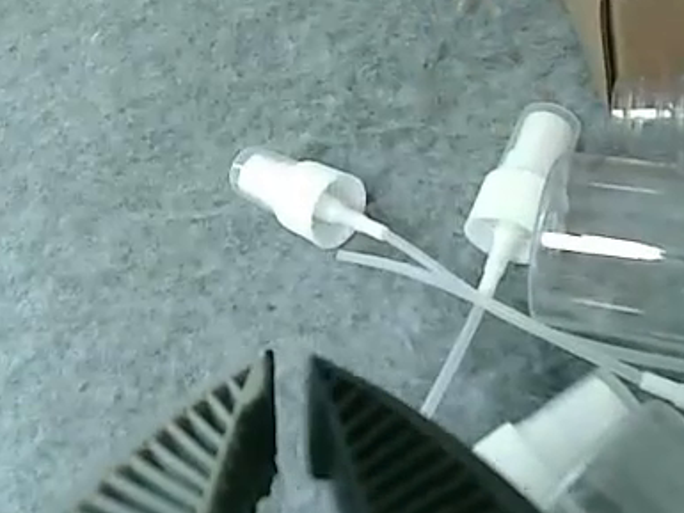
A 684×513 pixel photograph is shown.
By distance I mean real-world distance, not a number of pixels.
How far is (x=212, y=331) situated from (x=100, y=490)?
15.1cm

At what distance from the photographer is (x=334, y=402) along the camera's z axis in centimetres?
11.4

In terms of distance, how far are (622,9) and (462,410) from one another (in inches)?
4.11

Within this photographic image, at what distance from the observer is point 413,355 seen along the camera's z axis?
0.723 ft

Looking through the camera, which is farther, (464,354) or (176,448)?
(464,354)

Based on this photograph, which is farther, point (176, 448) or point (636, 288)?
point (636, 288)

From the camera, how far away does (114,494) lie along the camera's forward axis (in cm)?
9.4

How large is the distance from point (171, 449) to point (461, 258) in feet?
0.49

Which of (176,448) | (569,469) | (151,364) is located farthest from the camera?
(151,364)

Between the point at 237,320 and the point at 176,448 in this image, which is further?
the point at 237,320

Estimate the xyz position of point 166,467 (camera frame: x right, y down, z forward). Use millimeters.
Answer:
(-21, 25, 98)

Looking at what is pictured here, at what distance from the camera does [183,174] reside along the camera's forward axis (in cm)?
27.3

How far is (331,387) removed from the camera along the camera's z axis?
0.387 feet

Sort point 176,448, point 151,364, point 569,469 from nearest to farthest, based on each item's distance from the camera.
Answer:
point 176,448, point 569,469, point 151,364

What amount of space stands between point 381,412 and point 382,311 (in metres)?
0.12

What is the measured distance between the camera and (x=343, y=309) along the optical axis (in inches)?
9.09

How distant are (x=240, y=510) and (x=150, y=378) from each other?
0.491ft

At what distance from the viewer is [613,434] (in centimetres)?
17.9

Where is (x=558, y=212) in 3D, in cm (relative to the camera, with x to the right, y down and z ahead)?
(5.1, -1.1, 19.1)

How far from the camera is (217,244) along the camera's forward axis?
25.6cm

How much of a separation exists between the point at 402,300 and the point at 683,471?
8.3 cm

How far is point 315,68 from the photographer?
27.5cm

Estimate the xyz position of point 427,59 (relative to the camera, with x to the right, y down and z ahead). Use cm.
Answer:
(2.8, -6.5, 26.4)
